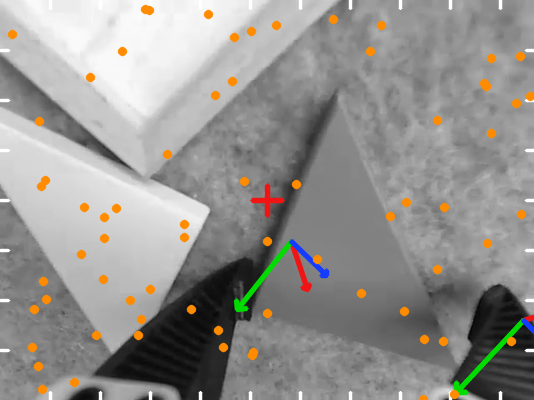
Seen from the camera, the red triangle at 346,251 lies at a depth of 10 cm.
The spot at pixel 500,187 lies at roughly 10 cm from the camera.
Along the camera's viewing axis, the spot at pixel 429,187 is 10 cm out.
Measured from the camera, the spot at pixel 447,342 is 12 cm away.
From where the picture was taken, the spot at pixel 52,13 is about 9 cm away.
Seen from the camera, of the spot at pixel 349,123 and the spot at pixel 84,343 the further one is the spot at pixel 84,343.
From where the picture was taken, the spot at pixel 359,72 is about 9 cm away.
